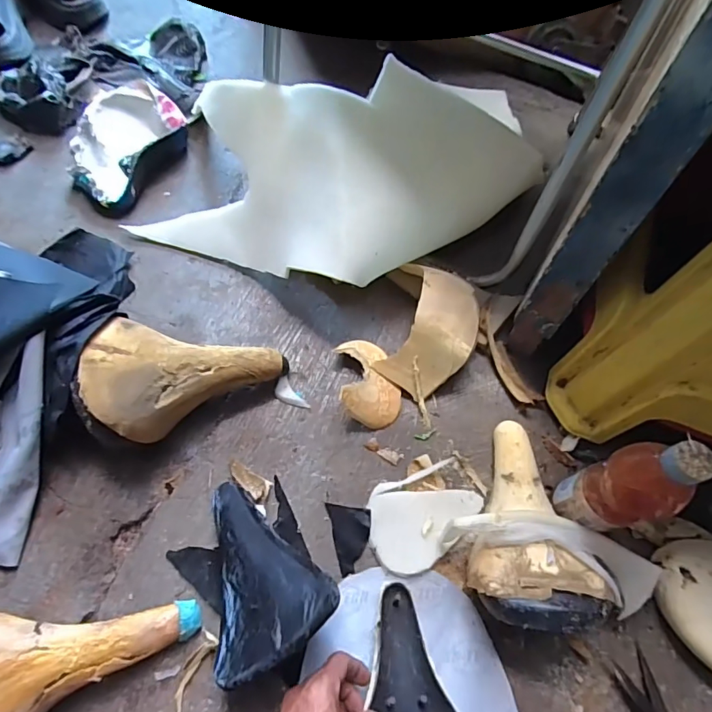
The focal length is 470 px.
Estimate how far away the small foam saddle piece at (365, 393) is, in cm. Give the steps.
Endpoints: (368, 341), (368, 428)
Physical size ≈ 11.3 cm
Size in pixels = 428 - 341 = 87 px
Depth = focal length × physical size / size in pixels = 470 × 11.3 / 87 = 61.0 cm
